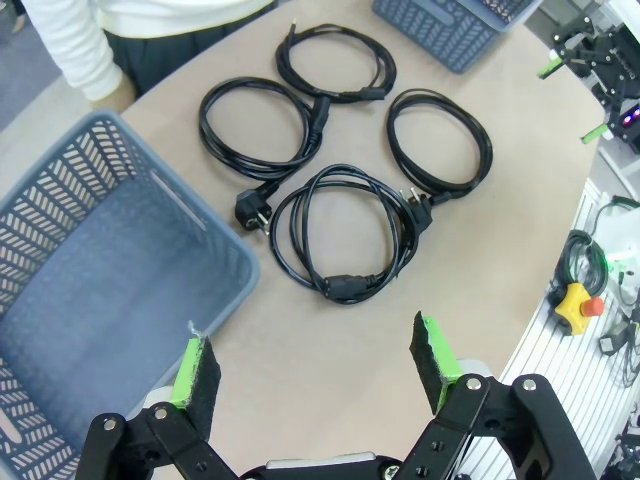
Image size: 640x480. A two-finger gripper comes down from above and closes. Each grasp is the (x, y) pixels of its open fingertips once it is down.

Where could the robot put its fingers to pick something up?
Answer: [[227, 187], [263, 150]]

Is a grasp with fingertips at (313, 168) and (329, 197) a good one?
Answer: Yes

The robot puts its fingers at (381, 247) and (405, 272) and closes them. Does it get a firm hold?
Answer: Yes

